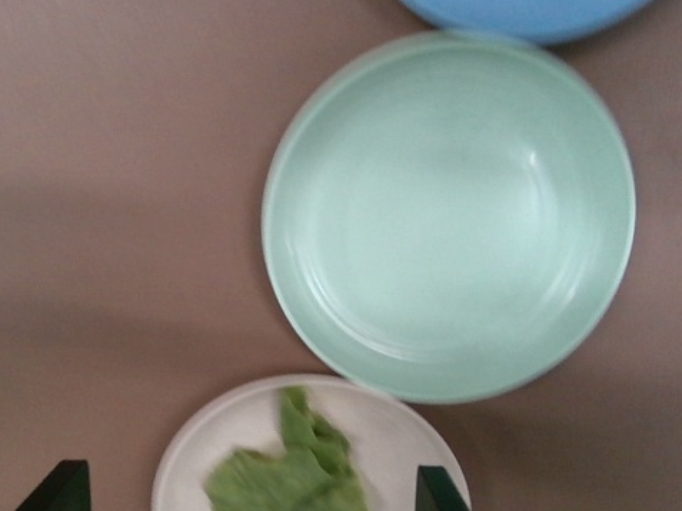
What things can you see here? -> Three plates, a leafy green, dark gripper tips
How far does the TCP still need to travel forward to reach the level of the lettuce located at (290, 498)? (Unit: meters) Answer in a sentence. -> Counting only the direction the gripper points, the lettuce located at (290, 498) is ahead of the jaw tips by 0.174 m.
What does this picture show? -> It shows a robot gripper's view of green, white and blue dishes on a brownish surface, with a leafy green on the white one.
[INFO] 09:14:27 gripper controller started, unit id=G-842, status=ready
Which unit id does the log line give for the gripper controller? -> The unit id in the log line is G-842.
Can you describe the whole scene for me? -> A pale green dish sits empty on a brownish surface, with part of a blue dish at the top edge. Below it is a white plate holding a piece of leafy green that looks like lettuce. Two dark gripper tips poke in along the bottom of the view.
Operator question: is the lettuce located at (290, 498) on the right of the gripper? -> yes
